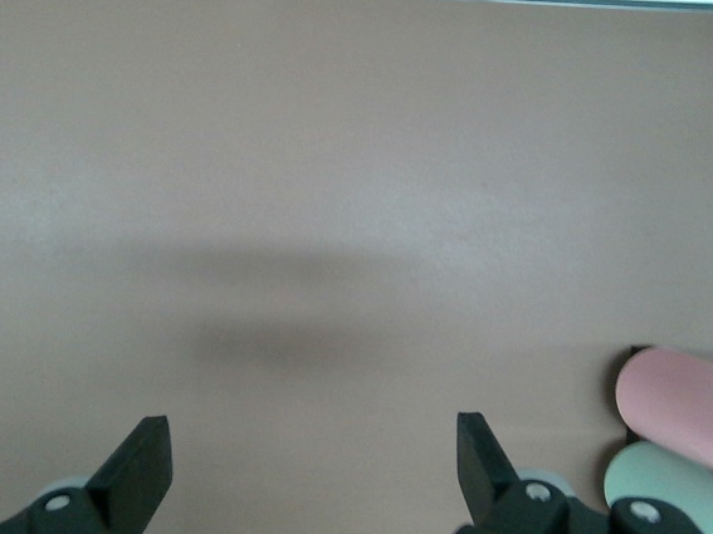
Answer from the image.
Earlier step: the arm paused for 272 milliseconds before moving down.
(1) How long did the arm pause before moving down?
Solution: 272 milliseconds
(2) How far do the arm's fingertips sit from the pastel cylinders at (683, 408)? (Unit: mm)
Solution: 306
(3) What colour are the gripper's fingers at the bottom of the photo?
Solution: The gripper's fingers are black.
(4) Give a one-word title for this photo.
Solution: Gripper
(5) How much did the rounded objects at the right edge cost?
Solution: I can't tell what they cost from a photo.
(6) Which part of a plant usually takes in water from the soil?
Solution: The roots
